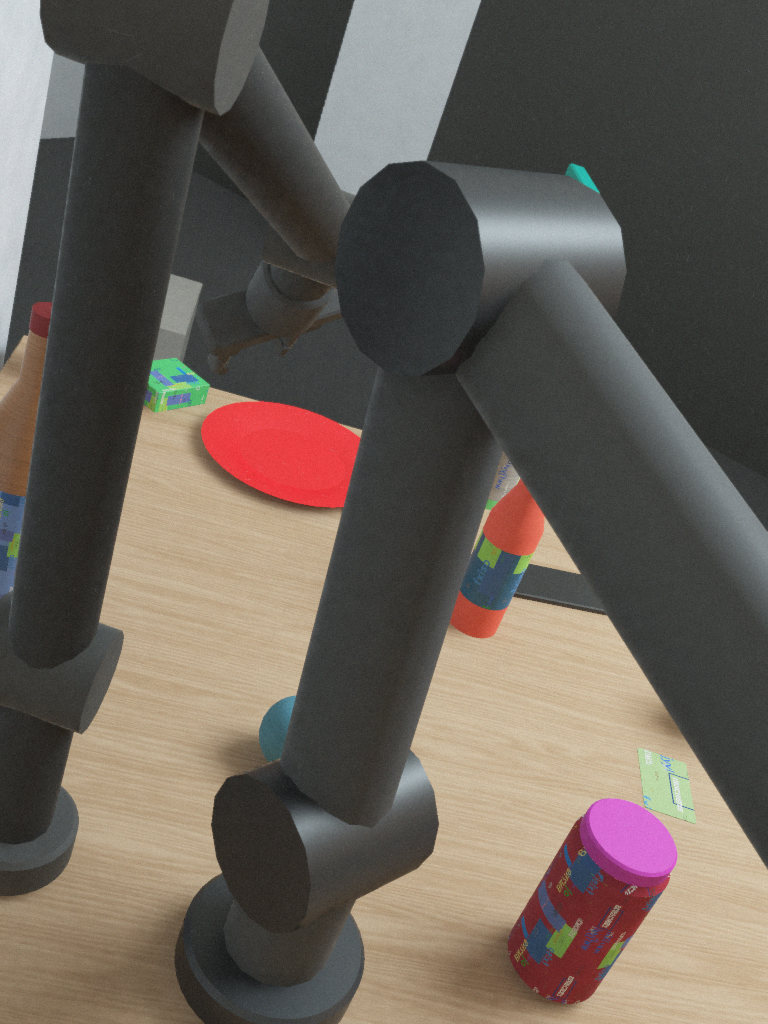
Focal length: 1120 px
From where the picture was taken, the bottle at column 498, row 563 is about 117 centimetres away.
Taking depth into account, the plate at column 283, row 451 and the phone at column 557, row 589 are 38 centimetres apart.
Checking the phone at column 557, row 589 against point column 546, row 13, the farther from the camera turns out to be point column 546, row 13.
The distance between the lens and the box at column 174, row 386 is 141 centimetres.
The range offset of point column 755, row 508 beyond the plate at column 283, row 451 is 264 centimetres.
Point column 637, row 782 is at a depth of 110 centimetres.
